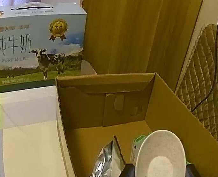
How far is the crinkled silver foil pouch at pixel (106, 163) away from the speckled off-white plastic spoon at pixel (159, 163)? The distance is about 22.0 cm.
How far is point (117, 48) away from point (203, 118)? The distance is about 41.6 cm.
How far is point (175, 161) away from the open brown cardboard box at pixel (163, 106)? The distance is about 33.6 cm.
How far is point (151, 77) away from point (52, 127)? The distance is about 24.0 cm.
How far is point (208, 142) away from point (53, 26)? The distance is about 44.1 cm.
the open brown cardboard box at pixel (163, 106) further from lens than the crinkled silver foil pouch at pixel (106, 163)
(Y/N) Y
